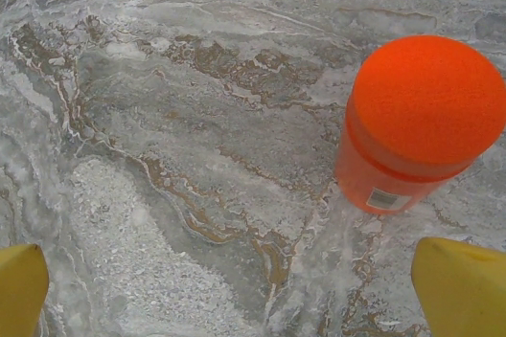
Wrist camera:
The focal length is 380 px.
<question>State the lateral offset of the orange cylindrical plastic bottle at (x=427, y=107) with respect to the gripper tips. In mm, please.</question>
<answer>69 mm right</answer>
